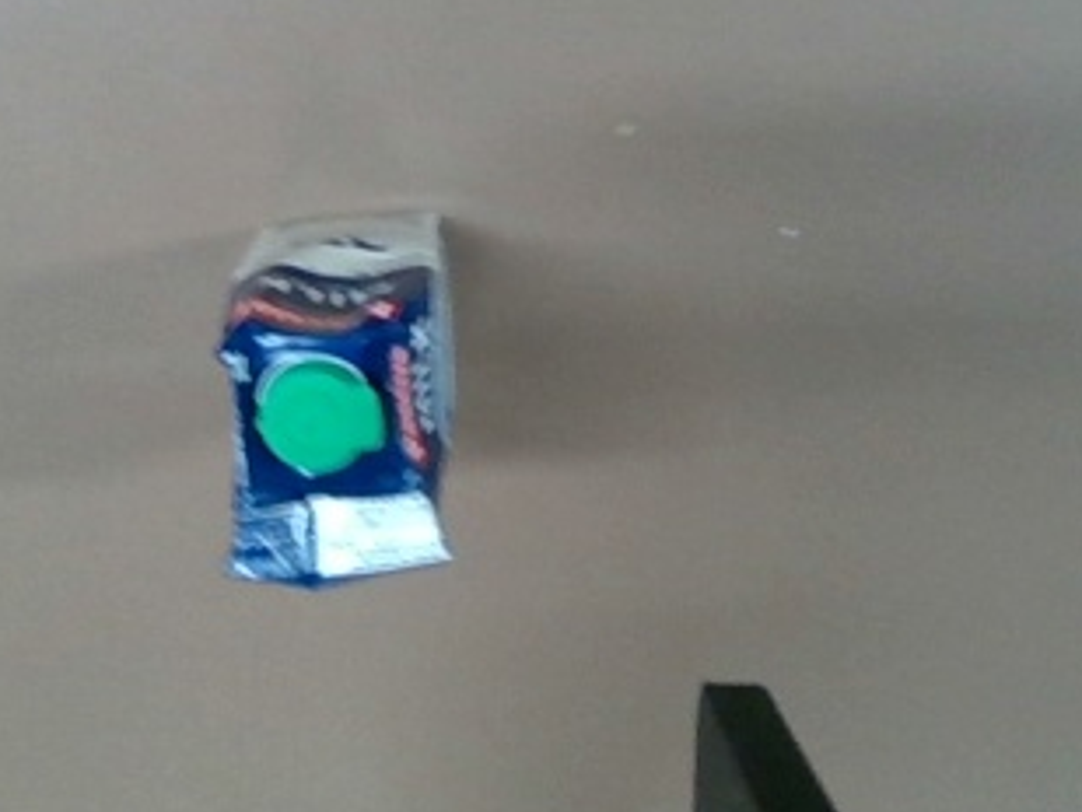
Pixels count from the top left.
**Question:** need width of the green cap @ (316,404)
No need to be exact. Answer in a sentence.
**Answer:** A grasp on the green cap @ (316,404) requires a jaw opening of about 4 cm.

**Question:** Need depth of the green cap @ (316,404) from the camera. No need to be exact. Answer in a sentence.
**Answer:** The green cap @ (316,404) has a depth from the camera of 39 cm.

